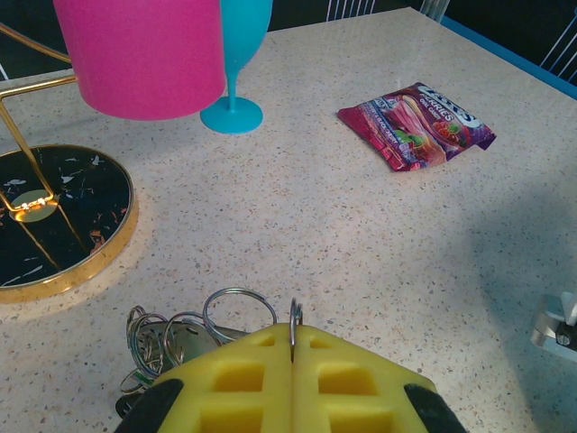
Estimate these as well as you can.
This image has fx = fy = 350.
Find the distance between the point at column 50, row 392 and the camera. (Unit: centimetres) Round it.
22
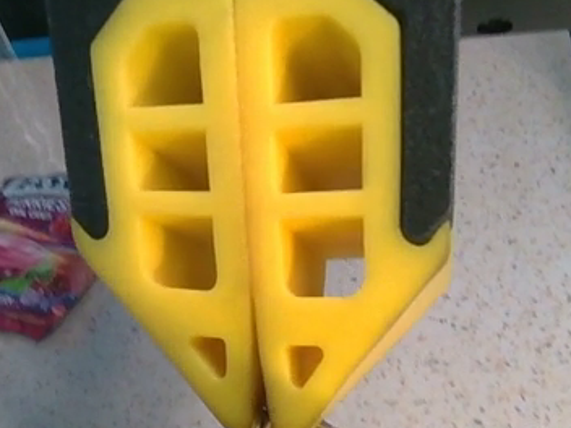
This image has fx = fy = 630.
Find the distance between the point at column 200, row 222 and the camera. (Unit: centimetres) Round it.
8
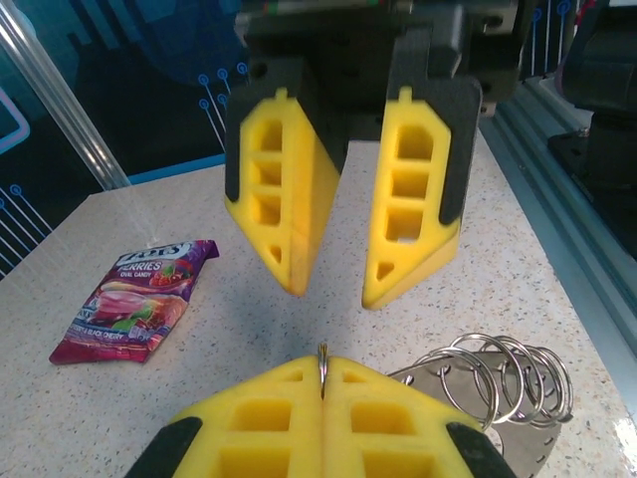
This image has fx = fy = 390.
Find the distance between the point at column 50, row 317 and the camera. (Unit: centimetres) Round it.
45
